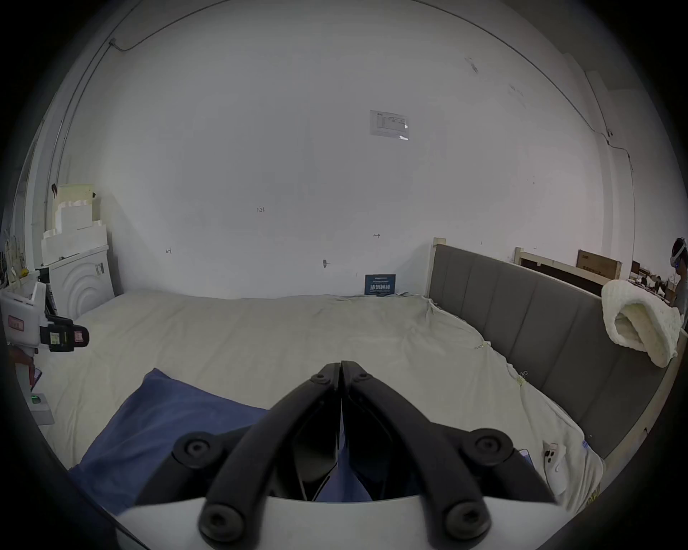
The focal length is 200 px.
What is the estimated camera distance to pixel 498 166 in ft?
3.317

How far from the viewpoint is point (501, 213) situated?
3.634ft

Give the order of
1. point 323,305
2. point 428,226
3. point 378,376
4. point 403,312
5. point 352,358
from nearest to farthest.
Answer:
point 378,376 → point 352,358 → point 403,312 → point 323,305 → point 428,226

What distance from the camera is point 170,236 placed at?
919 mm

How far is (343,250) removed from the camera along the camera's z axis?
106.8cm

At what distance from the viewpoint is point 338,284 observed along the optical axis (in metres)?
1.111

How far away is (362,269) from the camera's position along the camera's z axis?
43.59 inches

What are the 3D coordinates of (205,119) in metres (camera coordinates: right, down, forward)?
(-0.804, -0.904, 0.760)

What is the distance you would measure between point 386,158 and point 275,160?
0.586 metres

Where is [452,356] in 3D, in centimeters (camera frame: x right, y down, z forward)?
(33.3, 25.1, 54.4)

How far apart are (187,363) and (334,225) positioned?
0.882 metres

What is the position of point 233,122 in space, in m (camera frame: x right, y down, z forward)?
(-0.613, -0.844, 0.800)

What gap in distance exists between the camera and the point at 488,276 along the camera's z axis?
606 mm

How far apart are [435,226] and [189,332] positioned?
1.322m

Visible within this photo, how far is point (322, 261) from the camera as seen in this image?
107.0 cm

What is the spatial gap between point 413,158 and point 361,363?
3.446 feet

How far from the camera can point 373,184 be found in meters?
0.992

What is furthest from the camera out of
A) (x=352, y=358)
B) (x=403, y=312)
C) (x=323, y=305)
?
(x=323, y=305)

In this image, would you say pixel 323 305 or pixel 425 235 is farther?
pixel 425 235

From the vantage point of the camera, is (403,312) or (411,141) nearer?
(403,312)

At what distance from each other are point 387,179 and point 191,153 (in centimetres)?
113.4

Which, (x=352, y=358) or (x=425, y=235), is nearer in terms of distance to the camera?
(x=352, y=358)

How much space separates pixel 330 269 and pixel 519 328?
89.2 centimetres
